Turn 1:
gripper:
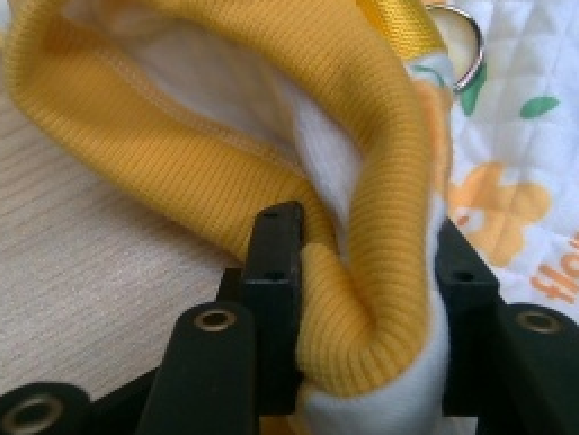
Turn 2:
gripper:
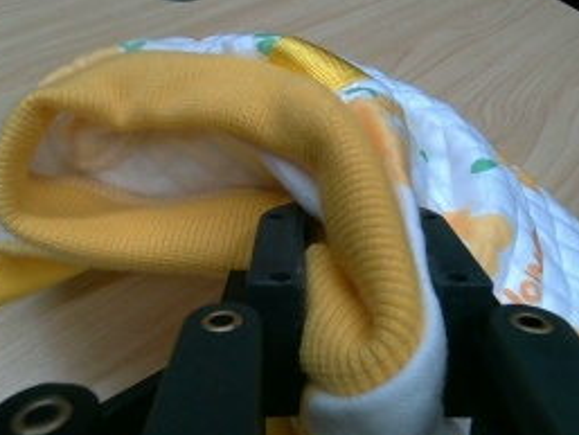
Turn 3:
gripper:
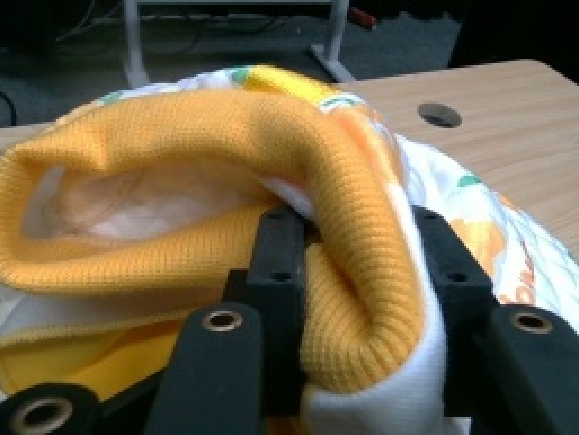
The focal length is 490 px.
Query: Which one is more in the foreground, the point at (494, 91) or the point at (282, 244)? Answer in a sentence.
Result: The point at (282, 244) is closest.
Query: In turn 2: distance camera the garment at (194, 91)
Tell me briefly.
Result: About 9.8 cm.
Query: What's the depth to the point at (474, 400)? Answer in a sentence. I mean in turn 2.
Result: The camera is 7.8 cm from the point at (474, 400).
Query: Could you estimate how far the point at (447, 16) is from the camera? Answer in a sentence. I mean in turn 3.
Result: It's roughly 252.4 cm from the lens.
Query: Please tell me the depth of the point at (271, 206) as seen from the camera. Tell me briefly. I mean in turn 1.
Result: Somewhere near 9.5 cm.
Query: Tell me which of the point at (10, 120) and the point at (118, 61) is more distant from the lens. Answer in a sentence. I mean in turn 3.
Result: That would be the point at (118, 61).
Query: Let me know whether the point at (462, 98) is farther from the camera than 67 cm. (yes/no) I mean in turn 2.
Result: no
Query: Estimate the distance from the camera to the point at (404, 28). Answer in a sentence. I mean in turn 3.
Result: I'd say 238.5 cm.
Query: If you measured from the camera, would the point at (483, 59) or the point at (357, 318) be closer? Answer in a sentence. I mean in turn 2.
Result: I'd say the point at (357, 318).
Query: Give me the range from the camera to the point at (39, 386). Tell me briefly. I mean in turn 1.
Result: Maybe 6.2 cm.
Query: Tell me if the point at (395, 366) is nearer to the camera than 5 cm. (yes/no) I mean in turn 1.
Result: no
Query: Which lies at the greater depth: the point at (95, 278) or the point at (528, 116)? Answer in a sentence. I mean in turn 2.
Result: The point at (528, 116), it's more distant.
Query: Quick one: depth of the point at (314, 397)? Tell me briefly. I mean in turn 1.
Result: Depth: 7.2 cm.
